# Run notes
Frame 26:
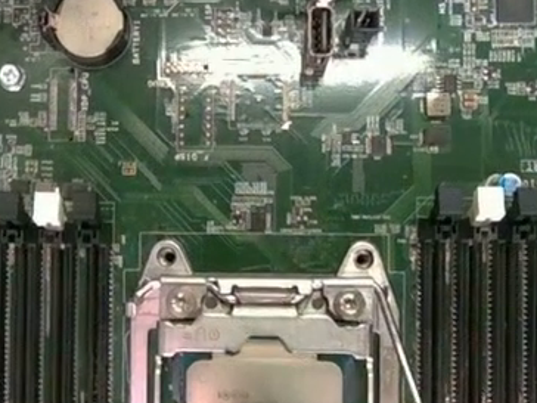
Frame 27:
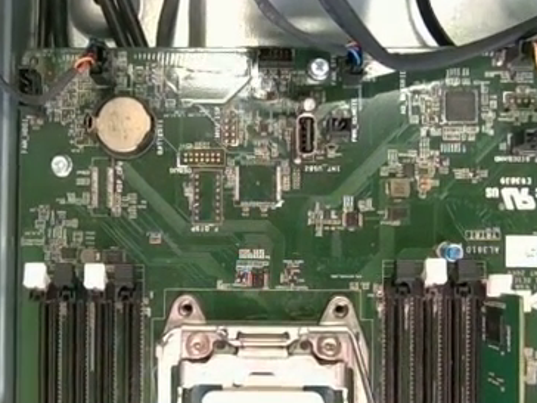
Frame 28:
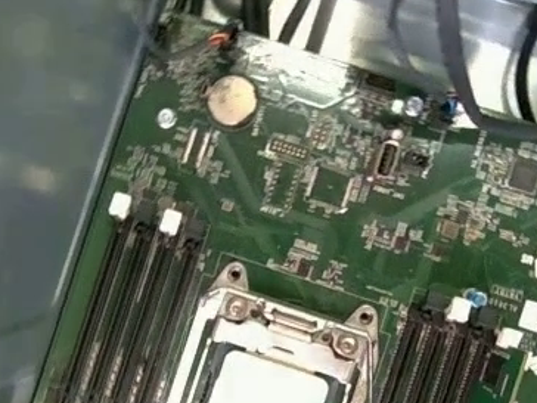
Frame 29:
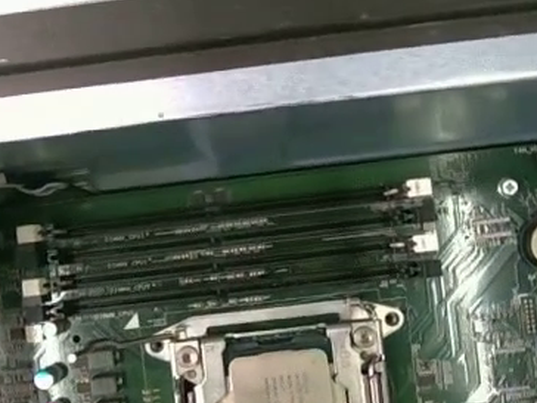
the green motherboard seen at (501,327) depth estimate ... 23.5 centimeters.
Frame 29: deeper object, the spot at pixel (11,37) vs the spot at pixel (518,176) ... The spot at pixel (518,176).
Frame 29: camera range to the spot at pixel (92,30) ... 8.5 centimeters.
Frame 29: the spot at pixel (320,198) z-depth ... 23.4 centimeters.
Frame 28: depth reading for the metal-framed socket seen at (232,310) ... 22.9 centimeters.
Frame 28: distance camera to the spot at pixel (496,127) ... 23.3 centimeters.
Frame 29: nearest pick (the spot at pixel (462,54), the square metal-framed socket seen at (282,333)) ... The spot at pixel (462,54).
